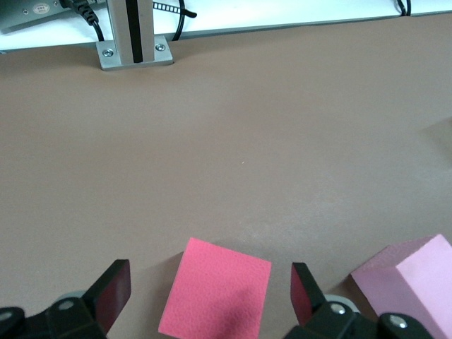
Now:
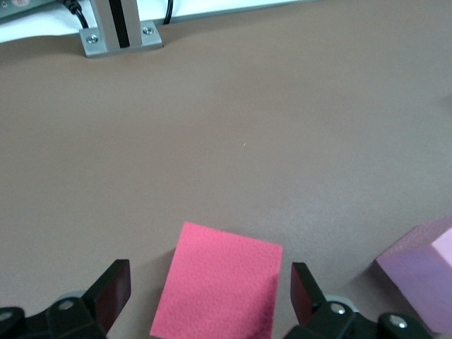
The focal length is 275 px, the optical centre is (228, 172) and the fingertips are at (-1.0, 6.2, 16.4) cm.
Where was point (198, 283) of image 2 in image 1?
[200, 291]
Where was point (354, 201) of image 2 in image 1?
[336, 220]
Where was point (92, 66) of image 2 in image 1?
[106, 79]
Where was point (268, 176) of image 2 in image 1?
[262, 194]
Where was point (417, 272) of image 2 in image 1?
[383, 288]
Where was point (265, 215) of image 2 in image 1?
[257, 229]
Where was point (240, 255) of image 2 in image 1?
[235, 268]
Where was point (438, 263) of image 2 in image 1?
[400, 282]
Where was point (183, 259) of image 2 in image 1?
[188, 270]
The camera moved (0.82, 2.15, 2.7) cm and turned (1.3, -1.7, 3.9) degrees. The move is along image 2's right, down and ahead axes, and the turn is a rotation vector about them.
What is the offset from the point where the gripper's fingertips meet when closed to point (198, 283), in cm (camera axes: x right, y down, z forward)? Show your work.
In image 1: (200, 291)
Lens distortion: small
Without the rotation = (200, 291) rotated by (-1.3, 1.7, -3.9) degrees = (216, 300)
Disparity in x = 216 - 198 = 18 px
Pixels from centre = 216 - 228 = -12 px
Depth = (focal length * move right - pixels from centre * move ahead) / disparity = (275 * 0.82 - (-12) * 2.7) / 18 = (225.5 - (-32.4)) / 18 = 257.9 / 18 = 14.3 cm
Right of the camera = (x - centre x) * depth / focal length = (198 - 228) * 14.3 / 275 = -1.6 cm
Down from the camera = (y - centre y) * depth / focal length = (283 - 172) * 14.3 / 275 = 5.8 cm
Offset = (right, down, depth) - fingertips = (-1.6, 5.8, 14.3) - (-1.0, 6.2, 16.4) = (-0.6, -0.4, -2.1) cm
Between the fingers? yes
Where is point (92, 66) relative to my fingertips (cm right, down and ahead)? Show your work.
In image 1: (106, 79)
Lens distortion: small
Without the rotation = (106, 79) rotated by (-1.3, 1.7, -3.9) degrees = (111, 95)
Disparity in y = 95 - 66 = 29 px
Pixels from centre = 95 - 172 = -77 px
Depth = (focal length * move down - pixels from centre * move ahead) / disparity = (275 * 2.15 - (-77) * 2.7) / 29 = (591.25 - (-207.9)) / 29 = 799.15 / 29 = 27.6 cm
Right of the camera: about -13.8 cm
Down from the camera: about -10.8 cm
Offset = (right, down, depth) - fingertips = (-13.8, -10.8, 27.6) - (-1.0, 6.2, 16.4) = (-12.8, -17.0, 11.2) cm
Between the fingers? no
